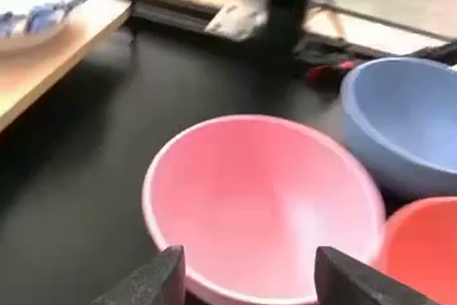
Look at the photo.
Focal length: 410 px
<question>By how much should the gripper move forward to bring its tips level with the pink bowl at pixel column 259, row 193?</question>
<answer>20.4 centimetres</answer>
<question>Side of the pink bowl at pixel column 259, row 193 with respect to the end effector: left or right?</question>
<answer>right</answer>
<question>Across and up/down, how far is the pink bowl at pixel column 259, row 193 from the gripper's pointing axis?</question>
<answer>right 2.4 centimetres; down 5.4 centimetres</answer>
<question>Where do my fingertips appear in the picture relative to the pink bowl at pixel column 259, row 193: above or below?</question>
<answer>below</answer>
